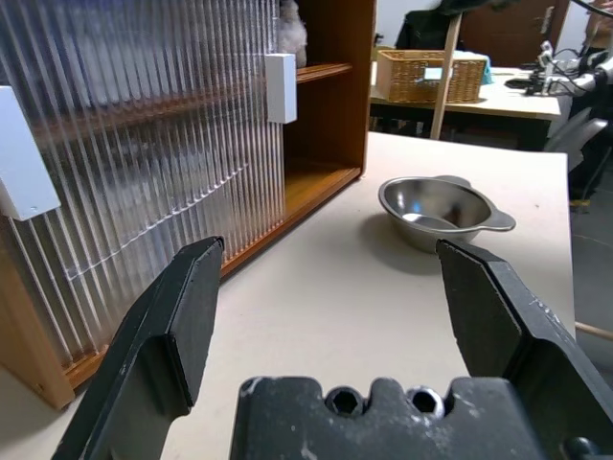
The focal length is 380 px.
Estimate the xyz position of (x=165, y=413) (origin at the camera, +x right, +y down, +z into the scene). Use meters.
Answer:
(-0.028, 0.036, 0.074)

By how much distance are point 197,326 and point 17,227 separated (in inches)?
6.87

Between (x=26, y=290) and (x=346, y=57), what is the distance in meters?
0.448

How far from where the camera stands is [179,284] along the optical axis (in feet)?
0.260

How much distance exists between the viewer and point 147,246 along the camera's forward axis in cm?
27.5

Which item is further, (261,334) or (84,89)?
(261,334)

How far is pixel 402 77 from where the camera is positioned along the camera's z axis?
3.663 feet

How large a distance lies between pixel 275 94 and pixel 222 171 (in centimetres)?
8.7

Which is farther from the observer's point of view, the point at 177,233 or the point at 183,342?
the point at 177,233

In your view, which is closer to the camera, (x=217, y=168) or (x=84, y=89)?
(x=84, y=89)

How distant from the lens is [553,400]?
6.8 centimetres

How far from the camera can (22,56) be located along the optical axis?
0.183 meters

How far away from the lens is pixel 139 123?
0.805 feet

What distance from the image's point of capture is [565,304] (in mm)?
316

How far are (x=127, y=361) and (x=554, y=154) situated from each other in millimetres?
824

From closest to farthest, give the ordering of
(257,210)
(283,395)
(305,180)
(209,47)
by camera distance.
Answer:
(283,395) → (209,47) → (257,210) → (305,180)

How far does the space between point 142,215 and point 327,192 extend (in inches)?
10.72

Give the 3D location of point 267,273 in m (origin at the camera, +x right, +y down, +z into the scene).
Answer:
(-0.036, 0.039, 0.353)

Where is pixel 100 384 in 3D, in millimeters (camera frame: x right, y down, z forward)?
(-34, 25, 62)

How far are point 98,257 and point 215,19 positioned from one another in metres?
0.192

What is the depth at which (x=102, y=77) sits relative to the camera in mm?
219

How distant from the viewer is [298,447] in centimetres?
5.4

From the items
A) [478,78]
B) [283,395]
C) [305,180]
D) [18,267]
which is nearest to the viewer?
[283,395]
